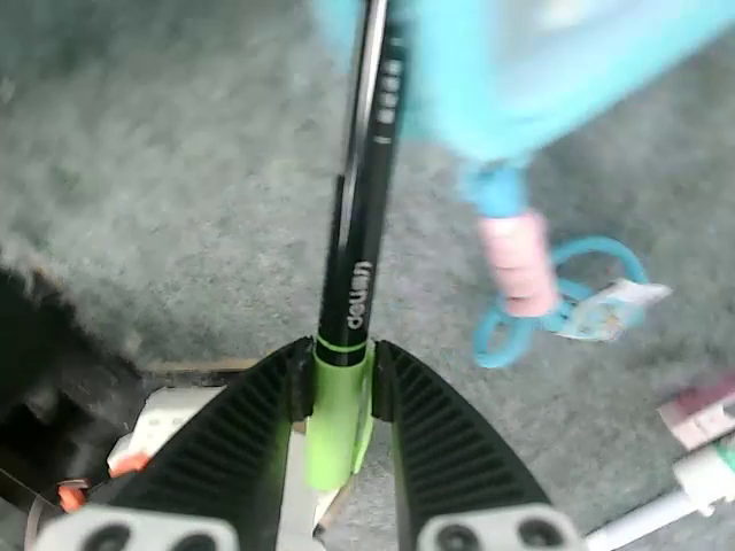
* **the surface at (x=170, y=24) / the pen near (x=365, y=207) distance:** 11 cm.
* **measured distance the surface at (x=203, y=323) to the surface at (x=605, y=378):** 18 cm.
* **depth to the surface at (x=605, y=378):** 23 cm.
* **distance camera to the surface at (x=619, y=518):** 28 cm.
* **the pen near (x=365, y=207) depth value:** 11 cm.
